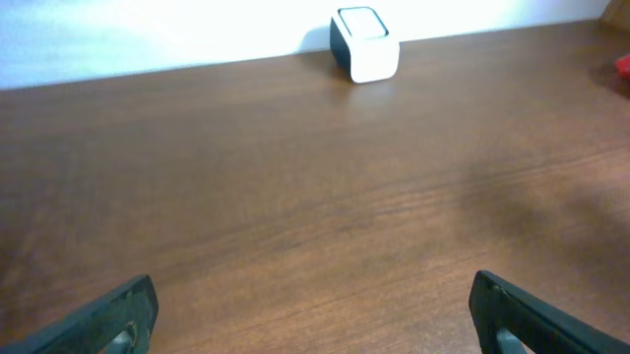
[INFO] distance from camera to the surface at <159, 20>: 52 centimetres.
[INFO] shallower of the surface at <362, 143> and the surface at <190, 334>: The surface at <190, 334>.
[INFO] 3D distance between the surface at <411, 220> and the surface at <158, 321>: 25 centimetres.
[INFO] the surface at <159, 20> to the surface at <190, 334> dist: 49 centimetres.
[INFO] farther from camera (the surface at <285, 166> vs the surface at <158, 321>): The surface at <285, 166>.
[INFO] depth reading for the surface at <411, 220>: 34 centimetres.
